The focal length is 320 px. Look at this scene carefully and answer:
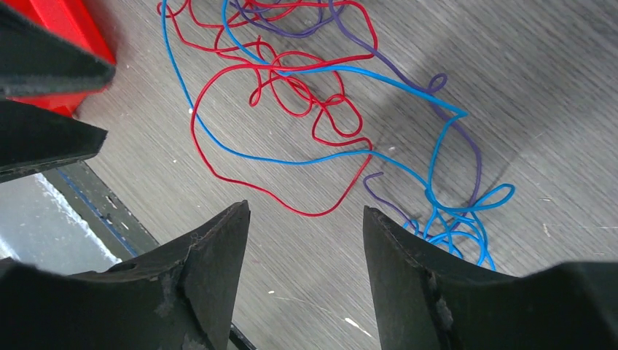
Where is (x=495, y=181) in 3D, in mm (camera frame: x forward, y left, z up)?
(177, -104, -3)

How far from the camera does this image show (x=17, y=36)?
10.7 cm

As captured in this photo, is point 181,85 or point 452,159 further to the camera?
point 181,85

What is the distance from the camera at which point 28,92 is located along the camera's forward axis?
106 millimetres

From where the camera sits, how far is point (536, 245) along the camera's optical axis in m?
0.18

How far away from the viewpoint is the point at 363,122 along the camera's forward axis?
20.1 centimetres

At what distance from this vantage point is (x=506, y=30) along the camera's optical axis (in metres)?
0.15

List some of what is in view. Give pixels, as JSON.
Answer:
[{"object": "purple strand", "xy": [477, 157]}, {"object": "bunched blue strand", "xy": [452, 230]}]

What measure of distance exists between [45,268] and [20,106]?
0.65 m

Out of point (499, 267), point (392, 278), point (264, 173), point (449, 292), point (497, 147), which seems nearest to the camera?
point (449, 292)

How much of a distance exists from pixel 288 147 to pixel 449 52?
123 mm

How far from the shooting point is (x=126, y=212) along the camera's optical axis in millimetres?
388

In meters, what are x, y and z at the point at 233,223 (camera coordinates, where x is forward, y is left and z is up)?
(0.119, 0.029, -0.018)

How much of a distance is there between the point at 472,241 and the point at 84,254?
0.56 meters

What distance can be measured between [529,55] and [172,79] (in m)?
0.25

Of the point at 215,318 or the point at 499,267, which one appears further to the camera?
the point at 499,267

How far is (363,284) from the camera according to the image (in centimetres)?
25.2

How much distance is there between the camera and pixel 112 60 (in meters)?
0.28
